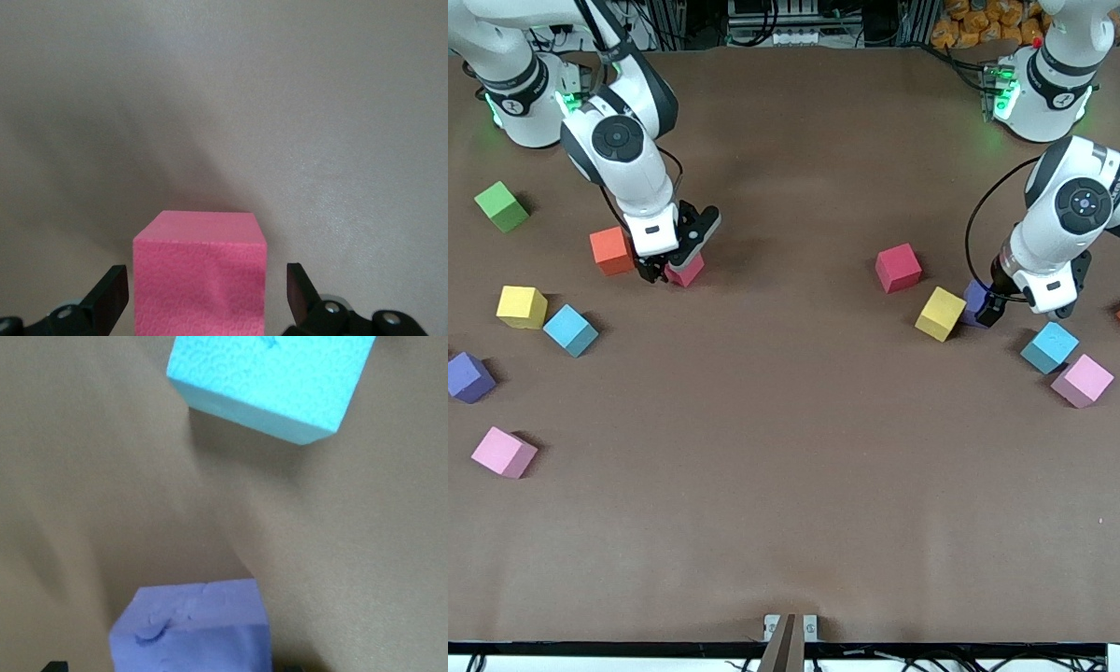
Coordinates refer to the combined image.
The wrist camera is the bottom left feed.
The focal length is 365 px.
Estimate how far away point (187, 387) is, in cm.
12.4
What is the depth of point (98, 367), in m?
0.175
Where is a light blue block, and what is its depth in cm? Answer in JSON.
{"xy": [277, 368], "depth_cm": 11.4}
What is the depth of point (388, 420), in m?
0.171
